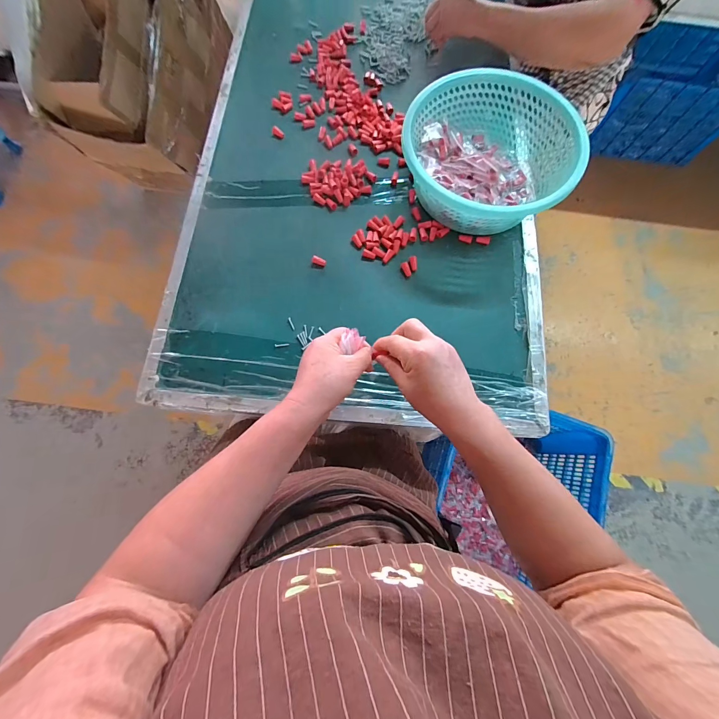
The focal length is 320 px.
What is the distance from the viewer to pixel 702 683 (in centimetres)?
19.5

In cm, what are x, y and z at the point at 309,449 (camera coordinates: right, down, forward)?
(-7.7, 13.7, 49.4)

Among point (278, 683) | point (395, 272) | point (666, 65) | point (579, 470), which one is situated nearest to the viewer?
point (278, 683)

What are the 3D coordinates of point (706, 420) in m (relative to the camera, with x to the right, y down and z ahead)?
(1.353, 0.237, 1.259)

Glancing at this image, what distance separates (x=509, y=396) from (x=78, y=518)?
54.82 inches

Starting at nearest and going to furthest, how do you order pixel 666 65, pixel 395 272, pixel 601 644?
pixel 601 644 → pixel 395 272 → pixel 666 65

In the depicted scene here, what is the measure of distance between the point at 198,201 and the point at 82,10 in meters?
1.198

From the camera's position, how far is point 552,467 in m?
1.065

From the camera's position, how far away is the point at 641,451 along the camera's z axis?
4.048 ft

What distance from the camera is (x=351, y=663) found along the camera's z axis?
141 mm

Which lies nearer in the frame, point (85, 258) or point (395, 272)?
point (395, 272)

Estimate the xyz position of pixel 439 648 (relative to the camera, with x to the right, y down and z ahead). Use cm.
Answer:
(4.1, 14.9, 16.6)

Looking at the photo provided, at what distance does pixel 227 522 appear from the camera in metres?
0.273

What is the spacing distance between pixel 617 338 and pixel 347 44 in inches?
54.75

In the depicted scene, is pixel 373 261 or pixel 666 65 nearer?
pixel 373 261

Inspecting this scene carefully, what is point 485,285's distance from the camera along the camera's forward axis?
537 millimetres

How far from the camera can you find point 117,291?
1345 mm

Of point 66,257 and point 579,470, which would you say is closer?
point 579,470

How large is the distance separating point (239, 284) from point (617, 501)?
1463 millimetres

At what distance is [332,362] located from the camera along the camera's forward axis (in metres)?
0.340

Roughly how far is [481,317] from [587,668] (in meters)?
0.426

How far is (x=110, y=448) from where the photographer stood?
45.43 inches

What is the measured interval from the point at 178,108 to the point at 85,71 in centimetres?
37.7
